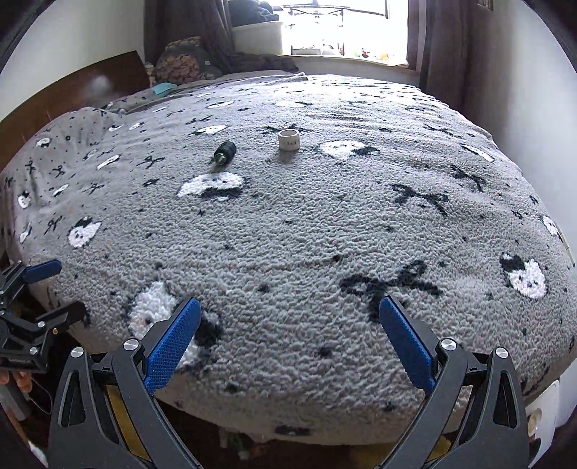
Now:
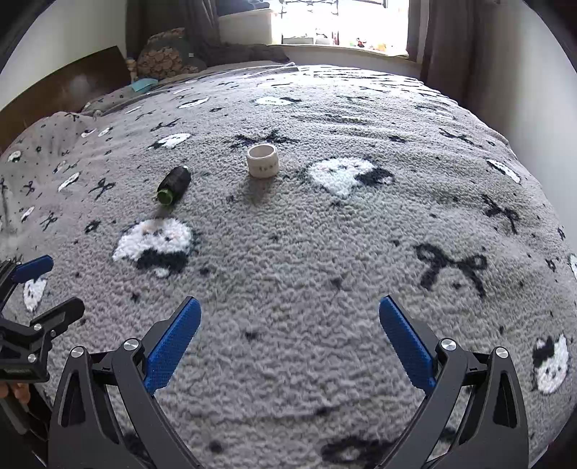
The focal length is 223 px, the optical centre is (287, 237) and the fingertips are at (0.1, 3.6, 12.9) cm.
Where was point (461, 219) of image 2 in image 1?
[429, 176]
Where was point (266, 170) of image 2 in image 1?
[292, 144]
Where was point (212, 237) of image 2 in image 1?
[258, 179]
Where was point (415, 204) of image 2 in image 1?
[394, 166]
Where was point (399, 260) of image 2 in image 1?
[380, 189]
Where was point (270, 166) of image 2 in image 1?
[294, 142]
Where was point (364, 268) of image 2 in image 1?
[356, 192]
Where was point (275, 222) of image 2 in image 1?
[300, 172]
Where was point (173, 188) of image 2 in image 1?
[227, 153]
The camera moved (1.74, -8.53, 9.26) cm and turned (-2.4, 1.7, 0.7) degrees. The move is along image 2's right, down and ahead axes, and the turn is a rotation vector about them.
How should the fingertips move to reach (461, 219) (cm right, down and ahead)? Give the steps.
Same point in image 1: (429, 176)
Lens distortion: too large to triangulate
Depth by eye ≈ 18.1 cm
Right of the camera ≈ 18.2 cm
Down from the camera ≈ -1.9 cm
Offset = (right, down, depth) - fingertips = (18.2, -1.9, 18.1) - (0.1, 3.6, 12.9) = (18.1, -5.5, 5.2) cm
Between the fingers? no
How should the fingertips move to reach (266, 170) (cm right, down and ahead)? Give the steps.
Same point in image 1: (292, 144)
Lens distortion: too large to triangulate
Depth by eye ≈ 22.2 cm
Right of the camera ≈ -2.2 cm
Down from the camera ≈ -6.9 cm
Offset = (right, down, depth) - fingertips = (-2.2, -6.9, 22.2) - (0.1, 3.6, 12.9) = (-2.3, -10.5, 9.3) cm
Between the fingers? no
